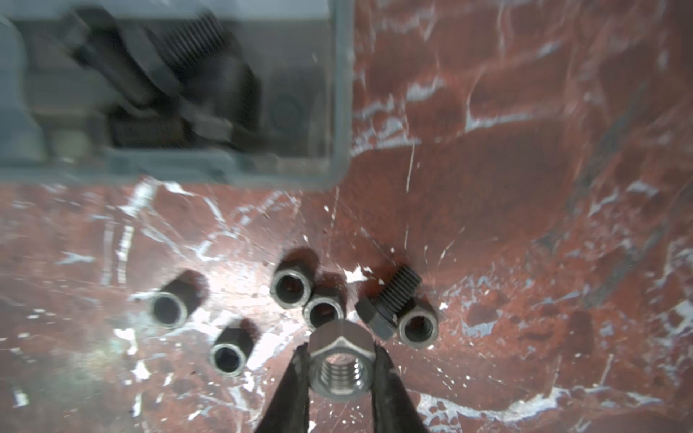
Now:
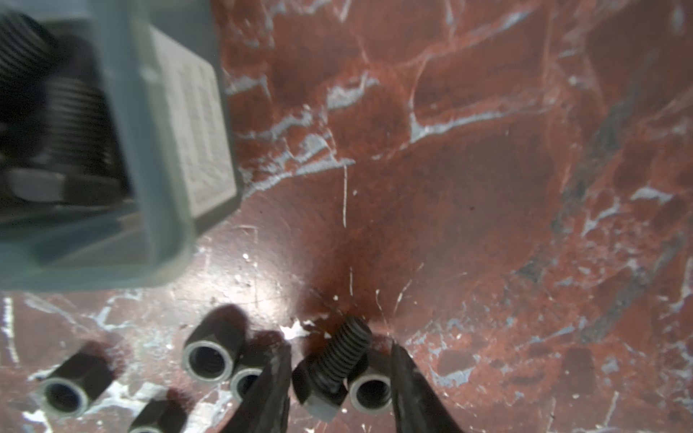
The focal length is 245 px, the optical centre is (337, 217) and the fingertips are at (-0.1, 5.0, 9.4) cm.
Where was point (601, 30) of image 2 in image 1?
[608, 63]
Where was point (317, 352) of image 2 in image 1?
[372, 294]
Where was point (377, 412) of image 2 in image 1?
[419, 345]
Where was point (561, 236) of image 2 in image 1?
[572, 215]
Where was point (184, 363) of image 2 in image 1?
[272, 289]
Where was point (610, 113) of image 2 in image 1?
[613, 123]
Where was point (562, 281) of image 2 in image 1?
[571, 252]
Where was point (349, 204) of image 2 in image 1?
[413, 175]
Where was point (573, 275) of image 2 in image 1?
[580, 248]
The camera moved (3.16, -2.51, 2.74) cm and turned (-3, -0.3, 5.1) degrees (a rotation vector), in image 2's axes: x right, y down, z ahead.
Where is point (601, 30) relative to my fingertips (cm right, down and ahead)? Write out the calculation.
Match in image 1: (608, 63)
Lens distortion: small, but non-square pixels can throw off triangulation
Estimated depth ~ 7.9 cm
Right of the camera ~ 8.5 cm
Down from the camera ~ -5.7 cm
From the fingertips = (right, down, depth) - fingertips = (8.5, -5.7, 7.9) - (-0.1, 5.0, 9.4) = (8.6, -10.7, -1.5) cm
Between the fingers? no
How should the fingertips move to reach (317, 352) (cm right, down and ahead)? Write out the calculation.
Match in image 1: (372, 294)
Lens distortion: small
With the camera's turn undone = (372, 294) rotated by (3, 0.3, -5.1) degrees = (379, 277)
Parallax in y = 277 - 352 = -75 px
Pixels from centre = 277 - 217 = 60 px
Depth = (focal length * move down - pixels from centre * move ahead) / parallax = (245 * (-2.51) - 60 * 2.74) / (-75) = (-614.95 - 164.4) / (-75) = -779.35 / (-75) = 10.4 cm
Right of the camera ~ -0.9 cm
Down from the camera ~ 5.3 cm
From the fingertips = (right, down, depth) - fingertips = (-0.9, 5.3, 10.4) - (-0.1, 5.0, 9.4) = (-0.8, 0.3, 1.0) cm
Between the fingers? maybe
